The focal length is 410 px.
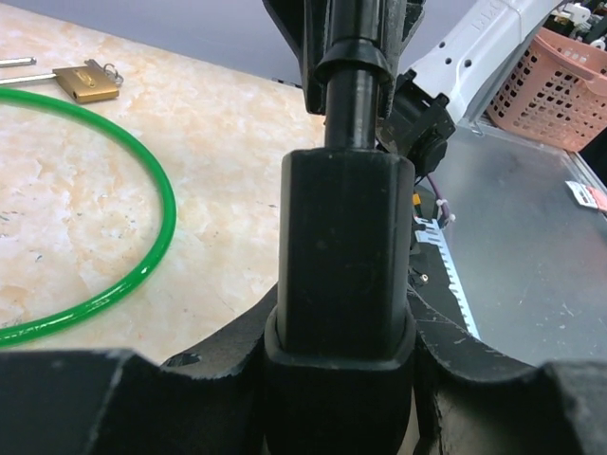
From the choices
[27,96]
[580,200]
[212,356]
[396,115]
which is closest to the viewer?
[212,356]

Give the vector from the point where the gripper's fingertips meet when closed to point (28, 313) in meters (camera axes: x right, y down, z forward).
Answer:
(-0.210, 0.042, 0.163)

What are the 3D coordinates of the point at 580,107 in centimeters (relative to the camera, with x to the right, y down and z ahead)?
(53.8, -23.3, 74.1)

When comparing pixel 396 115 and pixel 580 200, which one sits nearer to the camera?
pixel 396 115

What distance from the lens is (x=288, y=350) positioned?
0.279ft

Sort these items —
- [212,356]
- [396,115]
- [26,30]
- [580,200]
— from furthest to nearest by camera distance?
1. [580,200]
2. [26,30]
3. [396,115]
4. [212,356]

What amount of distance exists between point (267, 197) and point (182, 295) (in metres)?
0.157

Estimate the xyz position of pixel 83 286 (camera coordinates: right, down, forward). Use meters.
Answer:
(-0.171, 0.046, 0.337)

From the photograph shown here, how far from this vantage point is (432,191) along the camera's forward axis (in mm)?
568

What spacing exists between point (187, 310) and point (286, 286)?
28.4 cm

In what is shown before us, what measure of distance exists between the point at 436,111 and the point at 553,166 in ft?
1.665

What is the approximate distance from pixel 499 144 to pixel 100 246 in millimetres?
690

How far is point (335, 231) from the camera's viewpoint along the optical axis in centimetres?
8.1

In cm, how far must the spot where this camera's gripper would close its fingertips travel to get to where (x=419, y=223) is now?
37.9

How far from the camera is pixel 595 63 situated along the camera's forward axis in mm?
840

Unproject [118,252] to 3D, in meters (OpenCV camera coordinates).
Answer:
(-0.157, 0.021, 0.365)

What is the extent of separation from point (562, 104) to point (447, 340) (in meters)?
0.847

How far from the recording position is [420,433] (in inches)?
3.43

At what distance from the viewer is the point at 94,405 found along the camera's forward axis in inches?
1.42

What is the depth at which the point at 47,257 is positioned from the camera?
34.5 cm

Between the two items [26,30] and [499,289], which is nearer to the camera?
[499,289]

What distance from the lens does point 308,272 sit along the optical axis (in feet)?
0.271

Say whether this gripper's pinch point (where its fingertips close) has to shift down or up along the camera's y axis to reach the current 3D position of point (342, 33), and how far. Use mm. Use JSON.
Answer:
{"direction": "up", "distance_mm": 63}

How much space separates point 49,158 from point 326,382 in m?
0.425

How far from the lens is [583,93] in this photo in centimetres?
71.5

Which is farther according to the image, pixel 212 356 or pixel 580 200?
pixel 580 200

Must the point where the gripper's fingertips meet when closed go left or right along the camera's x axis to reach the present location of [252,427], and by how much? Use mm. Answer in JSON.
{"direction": "left", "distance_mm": 24}
